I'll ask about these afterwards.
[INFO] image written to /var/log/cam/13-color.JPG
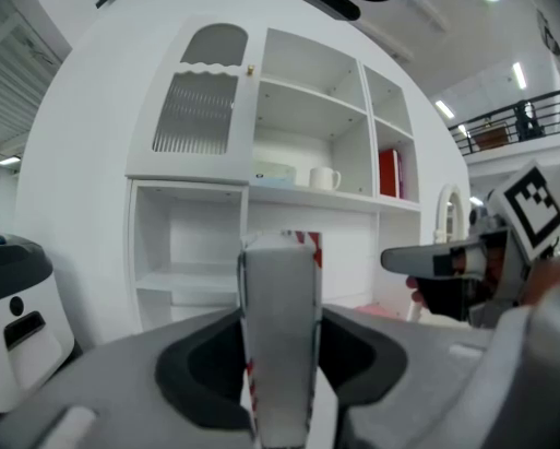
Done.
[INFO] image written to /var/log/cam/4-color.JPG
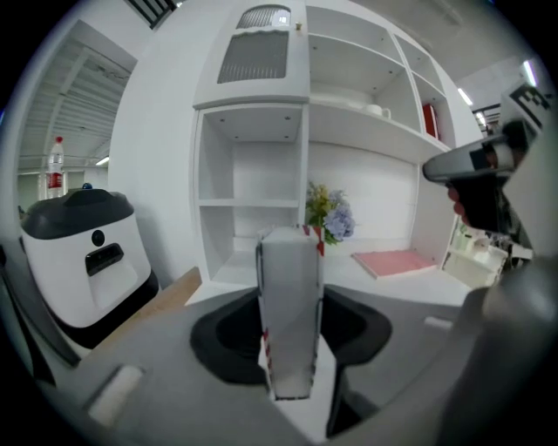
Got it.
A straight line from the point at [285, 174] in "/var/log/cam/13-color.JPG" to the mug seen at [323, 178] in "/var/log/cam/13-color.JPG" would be 13.5 centimetres long.
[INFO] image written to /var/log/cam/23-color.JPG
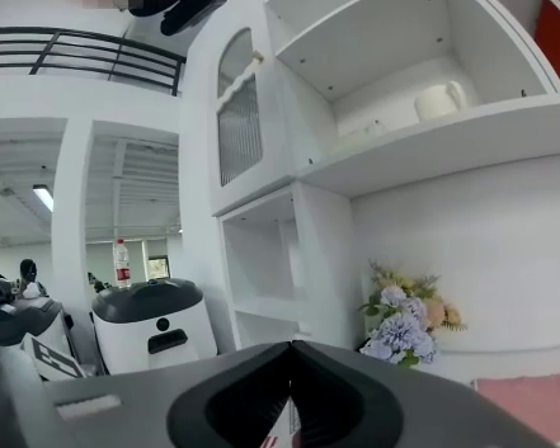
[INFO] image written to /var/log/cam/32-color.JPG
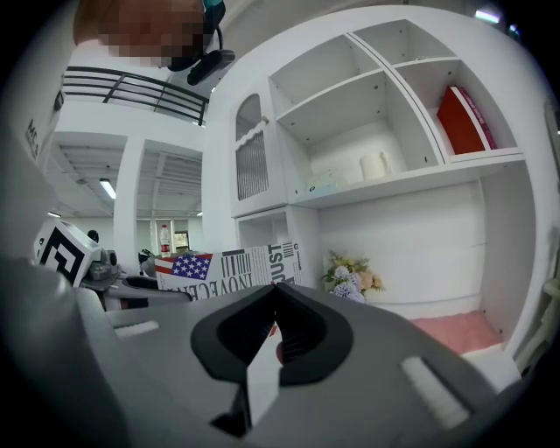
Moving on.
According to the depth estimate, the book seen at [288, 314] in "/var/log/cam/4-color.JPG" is 8.1 centimetres from the camera.
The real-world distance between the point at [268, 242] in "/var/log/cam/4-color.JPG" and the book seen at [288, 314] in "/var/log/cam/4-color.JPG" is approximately 5.3 centimetres.
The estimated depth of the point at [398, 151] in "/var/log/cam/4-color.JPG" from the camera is 42.8 centimetres.
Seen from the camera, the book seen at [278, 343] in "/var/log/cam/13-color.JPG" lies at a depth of 8.0 centimetres.
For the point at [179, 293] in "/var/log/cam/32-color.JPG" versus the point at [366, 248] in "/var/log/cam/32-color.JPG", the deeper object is the point at [366, 248] in "/var/log/cam/32-color.JPG".
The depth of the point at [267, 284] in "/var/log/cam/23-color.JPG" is 60.0 centimetres.
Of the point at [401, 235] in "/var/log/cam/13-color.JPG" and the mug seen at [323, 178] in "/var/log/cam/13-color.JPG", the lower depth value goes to the mug seen at [323, 178] in "/var/log/cam/13-color.JPG".
